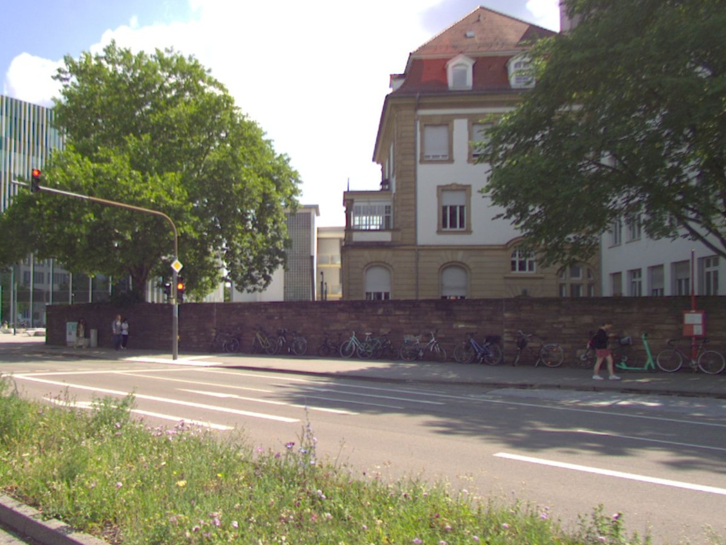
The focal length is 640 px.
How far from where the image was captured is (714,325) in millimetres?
20762

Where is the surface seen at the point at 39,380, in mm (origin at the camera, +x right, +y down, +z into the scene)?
(-7911, 2576, 14663)

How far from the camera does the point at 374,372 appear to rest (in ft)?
66.4

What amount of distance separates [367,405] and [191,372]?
9587mm

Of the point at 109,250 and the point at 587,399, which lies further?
the point at 109,250

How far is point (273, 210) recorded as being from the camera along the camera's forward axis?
3230 cm

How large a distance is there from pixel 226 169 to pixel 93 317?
1124cm

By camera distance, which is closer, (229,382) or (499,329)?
(229,382)

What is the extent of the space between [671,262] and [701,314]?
13.3 metres

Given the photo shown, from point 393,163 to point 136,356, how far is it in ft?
70.4

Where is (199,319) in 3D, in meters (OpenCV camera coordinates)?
(-7.71, 2.16, 29.54)

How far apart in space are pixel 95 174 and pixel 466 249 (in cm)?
2294

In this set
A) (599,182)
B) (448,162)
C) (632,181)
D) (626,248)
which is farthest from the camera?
(448,162)

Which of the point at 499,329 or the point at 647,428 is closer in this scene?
the point at 647,428

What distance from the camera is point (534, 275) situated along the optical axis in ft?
134

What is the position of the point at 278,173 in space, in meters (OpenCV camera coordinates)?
(-4.41, -5.00, 33.15)

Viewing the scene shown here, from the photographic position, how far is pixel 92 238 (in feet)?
90.8

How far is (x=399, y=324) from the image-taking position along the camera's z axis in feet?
82.0

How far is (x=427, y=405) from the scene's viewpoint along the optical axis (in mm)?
12991

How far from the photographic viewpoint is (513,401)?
14654mm

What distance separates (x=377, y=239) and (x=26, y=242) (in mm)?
20760

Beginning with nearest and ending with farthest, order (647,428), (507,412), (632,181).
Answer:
(647,428), (507,412), (632,181)

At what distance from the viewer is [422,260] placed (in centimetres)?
4088
